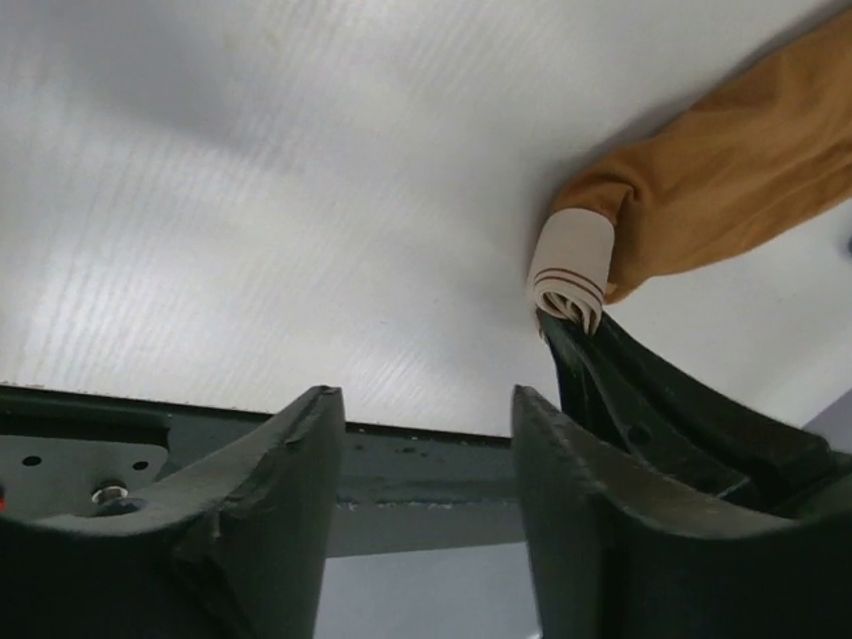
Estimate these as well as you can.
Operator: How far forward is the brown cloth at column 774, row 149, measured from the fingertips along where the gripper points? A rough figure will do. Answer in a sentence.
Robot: Looking down the gripper's axis, the fingertips are behind the brown cloth at column 774, row 149 by 6 in.
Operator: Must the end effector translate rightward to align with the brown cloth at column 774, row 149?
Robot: Yes.
